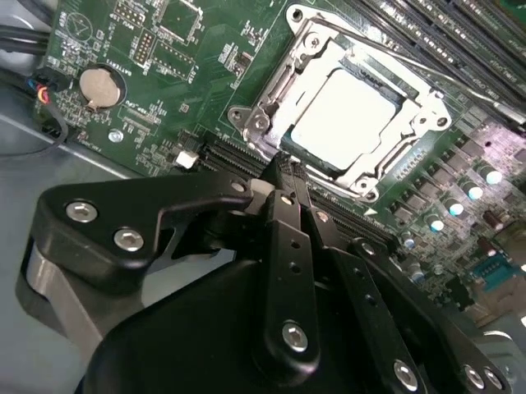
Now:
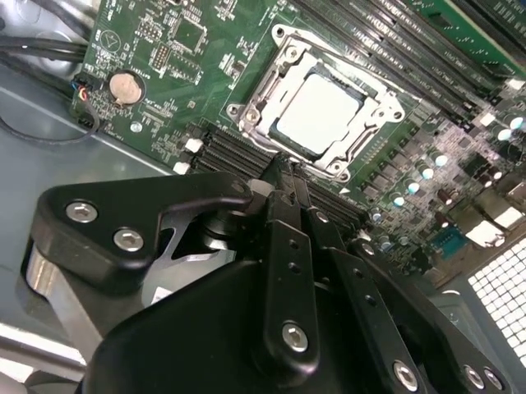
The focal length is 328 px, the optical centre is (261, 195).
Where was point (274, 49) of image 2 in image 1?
[289, 37]
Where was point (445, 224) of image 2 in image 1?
[492, 252]
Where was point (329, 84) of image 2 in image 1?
[359, 82]
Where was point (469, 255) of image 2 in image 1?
[521, 290]
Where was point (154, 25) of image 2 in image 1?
[135, 5]
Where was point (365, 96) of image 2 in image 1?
[403, 98]
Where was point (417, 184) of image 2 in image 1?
[460, 205]
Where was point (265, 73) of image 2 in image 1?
[277, 68]
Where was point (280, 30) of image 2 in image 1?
[298, 13]
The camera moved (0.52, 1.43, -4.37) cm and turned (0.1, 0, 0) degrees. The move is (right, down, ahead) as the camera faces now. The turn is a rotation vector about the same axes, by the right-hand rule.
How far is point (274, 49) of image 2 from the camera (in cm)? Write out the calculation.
In image 1: (289, 37)
Lens distortion: small
Without the rotation = (289, 37) rotated by (-0.1, 0, 0) degrees = (289, 38)
Shift in x = 289 - 274 = 15 px
Pixels from centre = 289 - 261 = 28 px
Depth = (focal length * move right - pixels from centre * move ahead) / shift = (328 * 0.52 - 28 * (-4.37)) / 15 = (170.56 - (-122.36)) / 15 = 292.92 / 15 = 19.5 cm
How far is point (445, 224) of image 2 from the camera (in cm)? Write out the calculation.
In image 1: (492, 252)
Lens distortion: small
Without the rotation = (492, 252) rotated by (-0.1, 0, 0) degrees = (492, 253)
Shift in x = 492 - 445 = 47 px
Pixels from centre = 492 - 261 = 231 px
Depth = (focal length * move right - pixels from centre * move ahead) / shift = (328 * 0.52 - 231 * (-4.37)) / 47 = (170.56 - (-1009.47)) / 47 = 1180.03 / 47 = 25.1 cm
